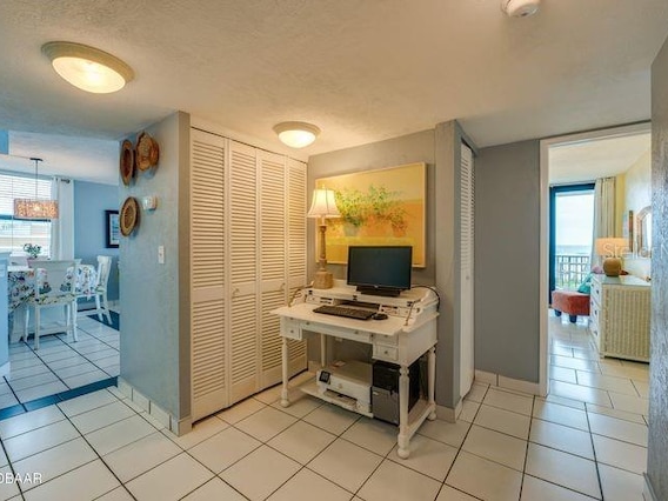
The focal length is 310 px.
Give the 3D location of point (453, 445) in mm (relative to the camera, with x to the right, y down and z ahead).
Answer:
(776, 1273, 2085)

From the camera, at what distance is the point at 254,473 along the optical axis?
1.80 metres

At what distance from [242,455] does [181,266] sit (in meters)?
1.28

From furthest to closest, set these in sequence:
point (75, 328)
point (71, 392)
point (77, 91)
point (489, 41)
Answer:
point (75, 328)
point (71, 392)
point (77, 91)
point (489, 41)

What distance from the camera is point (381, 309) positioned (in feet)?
7.66

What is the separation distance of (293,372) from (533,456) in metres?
1.97

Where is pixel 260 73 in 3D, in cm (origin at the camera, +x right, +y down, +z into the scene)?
(-40, -94, 166)

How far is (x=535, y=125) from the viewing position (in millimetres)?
2435

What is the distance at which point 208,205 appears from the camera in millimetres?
2330

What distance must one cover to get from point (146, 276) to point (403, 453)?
7.24 feet

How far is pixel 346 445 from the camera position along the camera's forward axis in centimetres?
208

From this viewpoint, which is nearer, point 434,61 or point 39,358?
point 434,61

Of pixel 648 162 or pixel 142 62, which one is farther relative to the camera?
pixel 648 162

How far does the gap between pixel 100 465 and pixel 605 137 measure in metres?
4.13

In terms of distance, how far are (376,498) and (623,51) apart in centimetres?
250

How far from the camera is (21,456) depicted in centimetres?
185

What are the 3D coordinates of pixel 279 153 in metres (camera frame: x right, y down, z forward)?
(-0.52, -0.90, 2.92)

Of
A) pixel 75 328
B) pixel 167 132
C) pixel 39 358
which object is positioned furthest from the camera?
pixel 75 328

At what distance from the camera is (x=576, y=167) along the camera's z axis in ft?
14.7

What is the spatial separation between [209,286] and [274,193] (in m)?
1.04

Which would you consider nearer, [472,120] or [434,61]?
[434,61]

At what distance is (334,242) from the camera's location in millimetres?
2986

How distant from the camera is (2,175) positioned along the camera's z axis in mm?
4538
